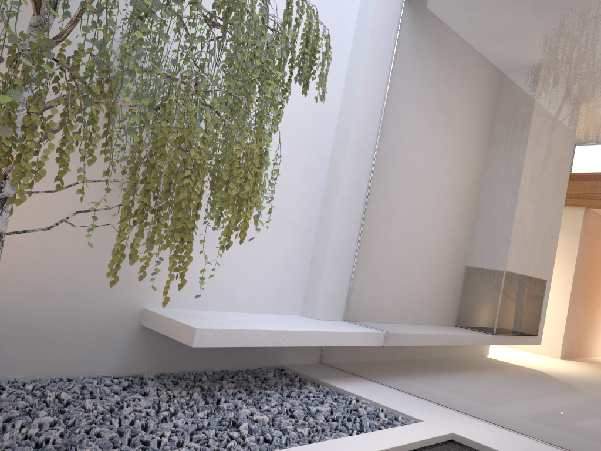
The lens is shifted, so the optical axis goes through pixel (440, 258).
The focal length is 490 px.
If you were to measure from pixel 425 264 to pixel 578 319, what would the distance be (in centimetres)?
123

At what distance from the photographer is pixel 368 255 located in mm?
3979

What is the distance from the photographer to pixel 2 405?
2.21m

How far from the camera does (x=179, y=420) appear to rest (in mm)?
2334

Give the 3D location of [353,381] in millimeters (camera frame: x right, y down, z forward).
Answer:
(-615, 907, 3637)

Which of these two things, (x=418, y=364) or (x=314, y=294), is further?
(x=314, y=294)

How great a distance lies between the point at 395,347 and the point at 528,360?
3.59 feet

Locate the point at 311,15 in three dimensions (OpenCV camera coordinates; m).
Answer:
(-0.64, -1.16, 2.36)

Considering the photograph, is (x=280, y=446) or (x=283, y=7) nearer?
(x=280, y=446)

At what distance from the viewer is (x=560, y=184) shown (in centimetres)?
304

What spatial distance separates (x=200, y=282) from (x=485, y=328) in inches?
67.4

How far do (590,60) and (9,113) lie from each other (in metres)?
2.81

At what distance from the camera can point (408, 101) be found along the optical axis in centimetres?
396

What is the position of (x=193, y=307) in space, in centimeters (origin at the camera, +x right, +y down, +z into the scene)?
(-162, 32, 326)

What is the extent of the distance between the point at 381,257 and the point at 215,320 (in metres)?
1.34

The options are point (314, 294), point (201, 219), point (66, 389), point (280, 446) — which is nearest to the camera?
point (280, 446)

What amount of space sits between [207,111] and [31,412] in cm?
165

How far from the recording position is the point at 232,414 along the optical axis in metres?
2.56

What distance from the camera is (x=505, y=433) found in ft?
9.66

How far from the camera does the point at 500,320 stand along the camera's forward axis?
3152mm

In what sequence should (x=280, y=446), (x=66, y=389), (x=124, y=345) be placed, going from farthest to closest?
(x=124, y=345) → (x=66, y=389) → (x=280, y=446)

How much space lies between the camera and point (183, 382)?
119 inches

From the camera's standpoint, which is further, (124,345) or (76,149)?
(124,345)
